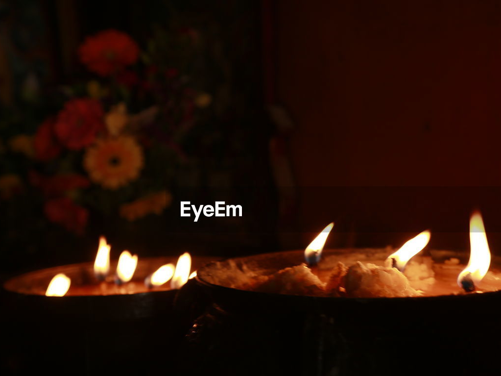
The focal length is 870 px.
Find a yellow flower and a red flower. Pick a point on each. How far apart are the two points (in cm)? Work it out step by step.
Yellow flower: pixel (114, 161), depth: about 117.6 cm
Red flower: pixel (108, 52), depth: about 121.6 cm
Gap in the image plane: about 15.6 cm
Depth gap = 121.6 - 117.6 = 4.0 cm
Distance = sqrt(gap in the image plane^2 + depth gap^2) = sqrt(15.6^2 + 4.0^2) = 16.1 cm
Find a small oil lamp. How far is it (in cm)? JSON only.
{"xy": [385, 324], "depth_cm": 67.1}
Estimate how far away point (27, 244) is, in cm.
126.6
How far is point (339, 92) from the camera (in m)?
1.071
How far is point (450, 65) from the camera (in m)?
0.917
